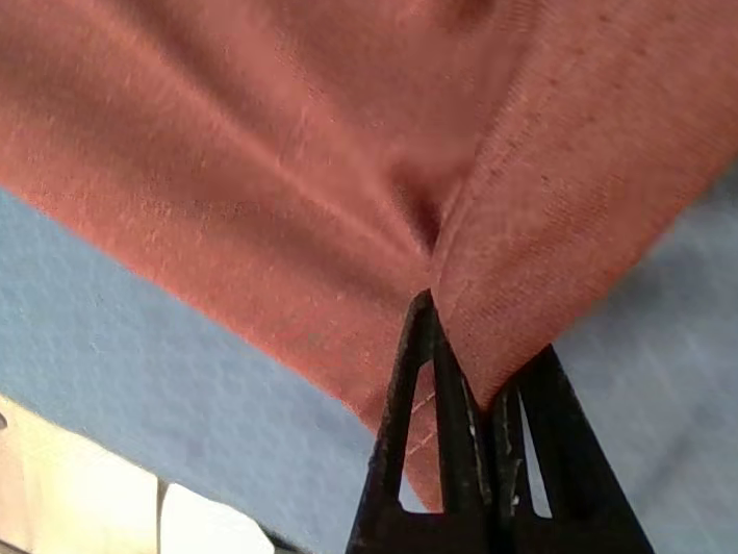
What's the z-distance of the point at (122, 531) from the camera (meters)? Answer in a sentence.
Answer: From the viewpoint of this photo, the point at (122, 531) is 1.398 m away.
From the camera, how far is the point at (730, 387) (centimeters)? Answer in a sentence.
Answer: The point at (730, 387) is at a depth of 11.1 cm.
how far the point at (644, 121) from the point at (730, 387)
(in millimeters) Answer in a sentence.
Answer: The distance from the point at (644, 121) to the point at (730, 387) is 52 mm.
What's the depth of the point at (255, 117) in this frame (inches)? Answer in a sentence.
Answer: From the lens, the point at (255, 117) is about 4.4 in away.
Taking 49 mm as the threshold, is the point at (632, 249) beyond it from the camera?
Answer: yes
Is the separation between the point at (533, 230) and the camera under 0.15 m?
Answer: yes
